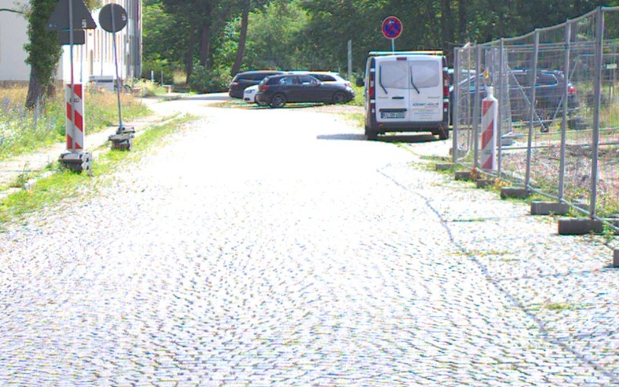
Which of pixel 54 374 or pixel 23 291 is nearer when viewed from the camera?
pixel 54 374

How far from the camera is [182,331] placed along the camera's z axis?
44.5 feet

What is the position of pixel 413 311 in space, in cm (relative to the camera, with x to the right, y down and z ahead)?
(63, 71, 1448)

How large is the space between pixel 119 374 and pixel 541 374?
2061mm

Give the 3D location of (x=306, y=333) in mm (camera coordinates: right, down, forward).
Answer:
(-18, 775, 13258)

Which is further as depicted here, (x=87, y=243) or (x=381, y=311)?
(x=87, y=243)

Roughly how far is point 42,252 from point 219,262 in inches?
84.6

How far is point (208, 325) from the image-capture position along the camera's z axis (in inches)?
541

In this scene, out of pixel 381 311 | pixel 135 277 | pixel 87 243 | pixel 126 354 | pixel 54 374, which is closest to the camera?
pixel 54 374

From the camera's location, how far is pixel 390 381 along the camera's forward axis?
11.4 m

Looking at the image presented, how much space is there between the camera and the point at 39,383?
37.4 feet

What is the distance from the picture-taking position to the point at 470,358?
12313 millimetres

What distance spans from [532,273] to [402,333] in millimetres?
3792

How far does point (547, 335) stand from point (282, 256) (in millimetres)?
5520

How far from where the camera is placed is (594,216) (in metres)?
23.9

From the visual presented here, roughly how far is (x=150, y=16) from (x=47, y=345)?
35.7 meters

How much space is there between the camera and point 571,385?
11239 mm

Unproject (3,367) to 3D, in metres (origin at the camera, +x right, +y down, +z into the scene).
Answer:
(-1.54, 0.87, 11.92)

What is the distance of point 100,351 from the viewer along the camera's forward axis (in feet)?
41.6

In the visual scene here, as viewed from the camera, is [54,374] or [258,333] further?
[258,333]

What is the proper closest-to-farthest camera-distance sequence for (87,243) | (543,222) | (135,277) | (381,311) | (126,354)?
1. (126,354)
2. (381,311)
3. (135,277)
4. (87,243)
5. (543,222)

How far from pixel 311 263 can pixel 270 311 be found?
3242 millimetres

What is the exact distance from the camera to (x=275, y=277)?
16.7 meters
